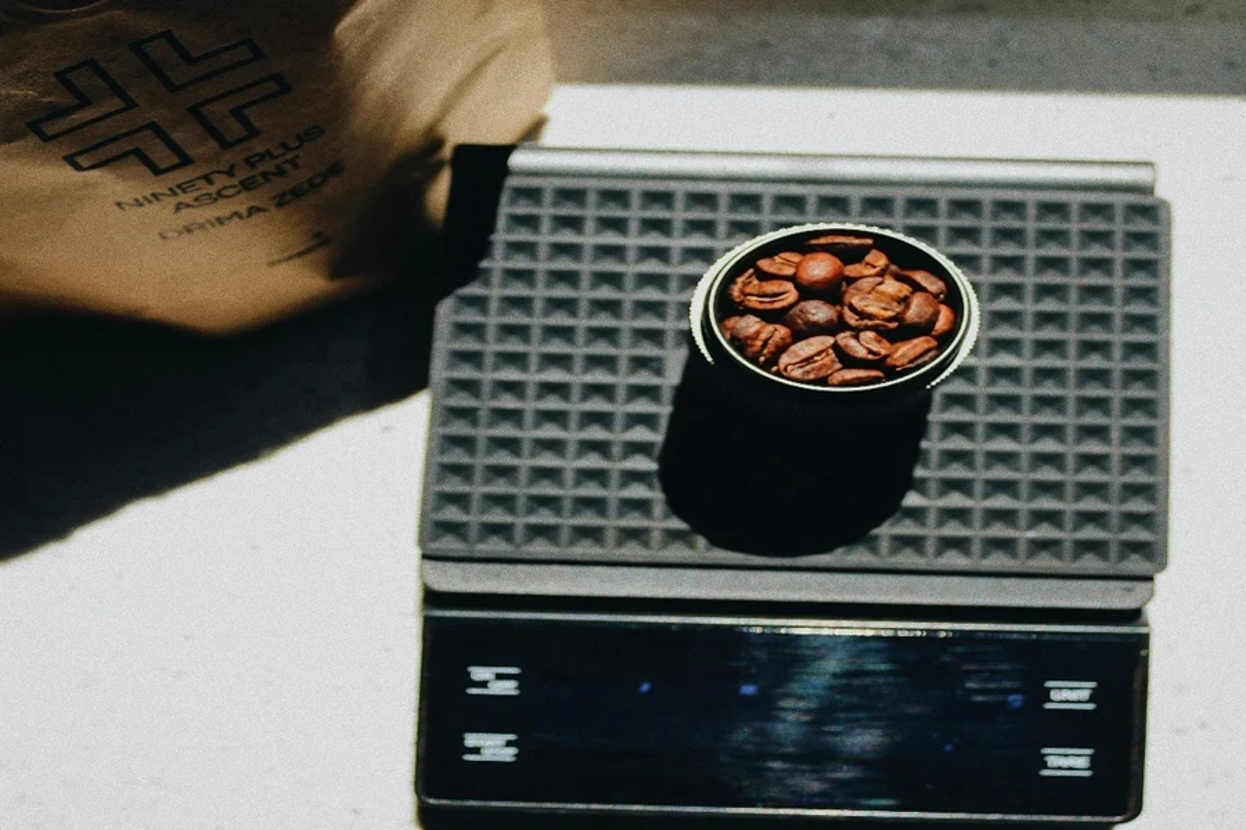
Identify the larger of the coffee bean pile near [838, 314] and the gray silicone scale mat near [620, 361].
gray silicone scale mat

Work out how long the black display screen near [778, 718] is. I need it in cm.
13.0

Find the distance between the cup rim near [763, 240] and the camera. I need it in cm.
30.8

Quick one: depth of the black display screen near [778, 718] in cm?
33.6

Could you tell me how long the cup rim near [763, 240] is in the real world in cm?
4.7

